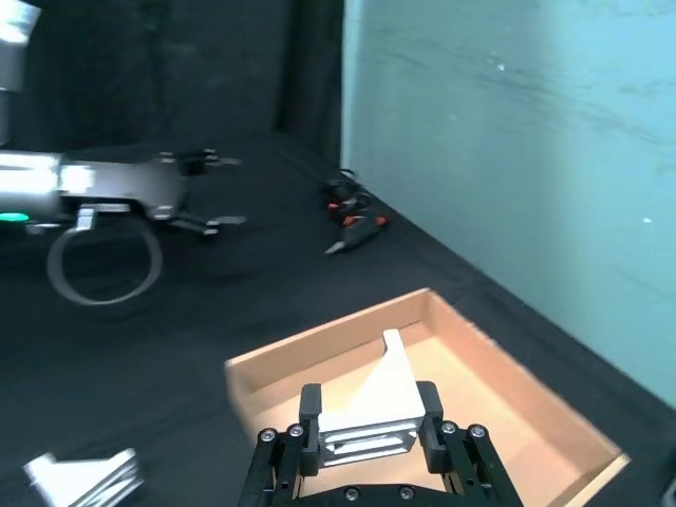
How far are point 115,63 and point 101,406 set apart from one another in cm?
66.8

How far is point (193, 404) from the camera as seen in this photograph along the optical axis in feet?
1.05

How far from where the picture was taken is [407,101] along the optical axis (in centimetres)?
93.3

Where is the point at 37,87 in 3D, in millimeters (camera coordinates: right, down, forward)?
(-504, -281, 692)

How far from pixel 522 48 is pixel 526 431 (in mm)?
613

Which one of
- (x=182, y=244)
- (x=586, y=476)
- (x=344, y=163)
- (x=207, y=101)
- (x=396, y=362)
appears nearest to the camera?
(x=396, y=362)

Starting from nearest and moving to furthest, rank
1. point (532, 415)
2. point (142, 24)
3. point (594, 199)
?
point (532, 415)
point (594, 199)
point (142, 24)

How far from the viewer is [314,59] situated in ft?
3.17

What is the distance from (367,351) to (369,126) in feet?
2.64

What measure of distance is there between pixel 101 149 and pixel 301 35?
49.7 centimetres

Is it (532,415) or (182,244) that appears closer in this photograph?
(532,415)

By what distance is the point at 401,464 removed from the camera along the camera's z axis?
0.975 ft

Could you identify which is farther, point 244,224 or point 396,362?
point 244,224

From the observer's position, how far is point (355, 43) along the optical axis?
3.324ft

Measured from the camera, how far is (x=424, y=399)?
14.9 centimetres

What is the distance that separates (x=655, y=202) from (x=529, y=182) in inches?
7.64

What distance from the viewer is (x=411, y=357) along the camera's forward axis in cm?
38.4

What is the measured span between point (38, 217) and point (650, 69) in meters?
0.72

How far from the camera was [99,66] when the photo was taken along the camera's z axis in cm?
73.1

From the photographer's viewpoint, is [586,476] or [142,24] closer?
[586,476]

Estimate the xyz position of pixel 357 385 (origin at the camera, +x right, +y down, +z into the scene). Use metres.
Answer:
(0.017, 0.111, 0.353)

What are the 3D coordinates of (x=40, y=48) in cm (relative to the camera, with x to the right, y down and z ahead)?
(-48.4, -33.7, 67.3)

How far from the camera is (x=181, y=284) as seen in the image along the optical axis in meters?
0.43
